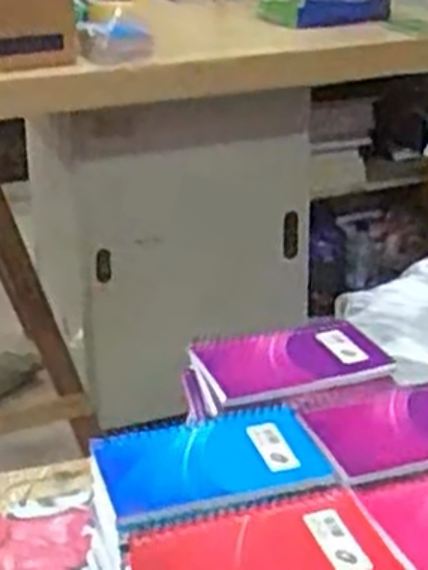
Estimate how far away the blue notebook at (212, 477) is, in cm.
62.6
